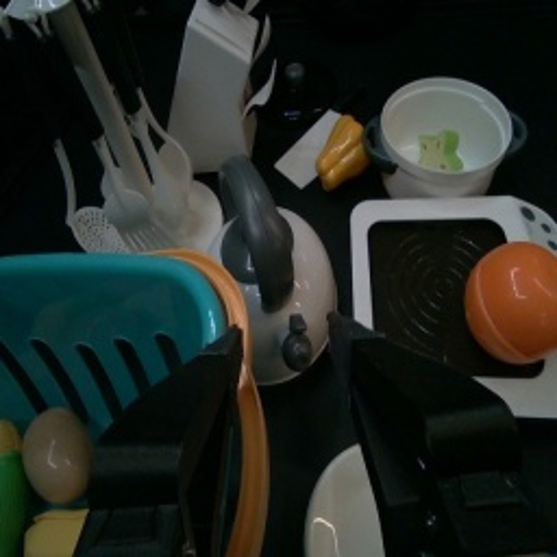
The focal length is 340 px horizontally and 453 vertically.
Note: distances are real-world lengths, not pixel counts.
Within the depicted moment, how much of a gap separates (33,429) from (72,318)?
0.08m

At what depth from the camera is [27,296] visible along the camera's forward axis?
21.2cm

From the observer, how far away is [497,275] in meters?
0.23

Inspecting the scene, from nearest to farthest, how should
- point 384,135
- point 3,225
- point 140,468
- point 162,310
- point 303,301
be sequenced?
point 140,468 < point 162,310 < point 303,301 < point 384,135 < point 3,225

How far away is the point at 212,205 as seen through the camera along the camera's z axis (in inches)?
16.56

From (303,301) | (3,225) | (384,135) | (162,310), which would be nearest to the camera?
(162,310)

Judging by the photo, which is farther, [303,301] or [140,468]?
[303,301]

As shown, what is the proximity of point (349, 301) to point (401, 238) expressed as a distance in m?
0.07

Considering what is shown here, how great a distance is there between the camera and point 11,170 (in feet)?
1.65

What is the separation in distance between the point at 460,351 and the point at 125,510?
10.01 inches

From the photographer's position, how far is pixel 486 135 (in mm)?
373

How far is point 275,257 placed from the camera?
0.22 metres

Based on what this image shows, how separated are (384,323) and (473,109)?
244mm

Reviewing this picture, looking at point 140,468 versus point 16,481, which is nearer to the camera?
point 140,468

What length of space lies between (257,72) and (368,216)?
0.35 meters

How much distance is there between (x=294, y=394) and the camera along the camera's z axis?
29.8 centimetres

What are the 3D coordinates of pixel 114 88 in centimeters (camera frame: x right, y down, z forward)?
(-13.3, -11.8, 27.1)

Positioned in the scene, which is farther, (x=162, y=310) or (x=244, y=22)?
(x=244, y=22)

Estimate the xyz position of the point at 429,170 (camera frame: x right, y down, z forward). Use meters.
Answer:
(0.144, -0.081, 0.323)

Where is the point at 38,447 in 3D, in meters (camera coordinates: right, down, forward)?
(-0.174, 0.088, 0.243)

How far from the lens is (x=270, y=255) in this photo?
22.2cm

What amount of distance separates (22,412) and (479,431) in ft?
1.06

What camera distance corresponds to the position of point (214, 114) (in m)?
0.41
